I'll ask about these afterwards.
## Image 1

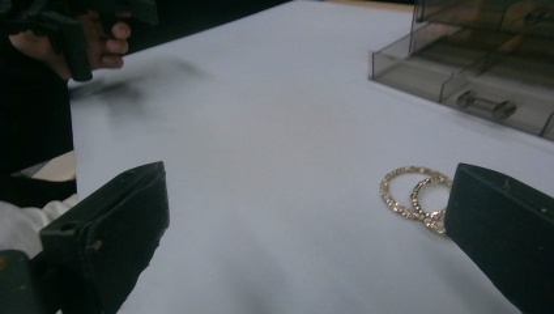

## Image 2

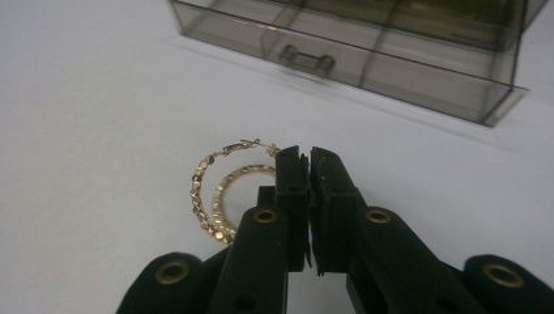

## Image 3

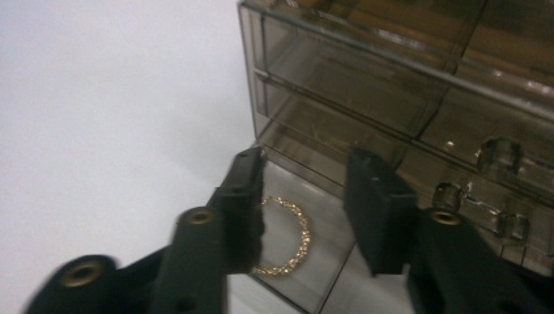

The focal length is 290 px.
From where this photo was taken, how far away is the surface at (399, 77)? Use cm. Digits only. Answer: 9.6
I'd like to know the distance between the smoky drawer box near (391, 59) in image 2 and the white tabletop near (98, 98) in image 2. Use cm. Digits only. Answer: 19.2
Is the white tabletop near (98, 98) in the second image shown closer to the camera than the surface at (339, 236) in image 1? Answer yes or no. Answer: No
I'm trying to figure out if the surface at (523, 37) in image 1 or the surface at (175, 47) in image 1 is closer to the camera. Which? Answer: surface at (523, 37) in image 1
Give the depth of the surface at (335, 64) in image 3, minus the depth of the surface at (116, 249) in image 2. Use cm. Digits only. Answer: -3.1
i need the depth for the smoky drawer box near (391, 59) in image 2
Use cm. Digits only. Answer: 15.8
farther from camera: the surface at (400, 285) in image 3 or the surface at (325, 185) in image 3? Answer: surface at (325, 185) in image 3
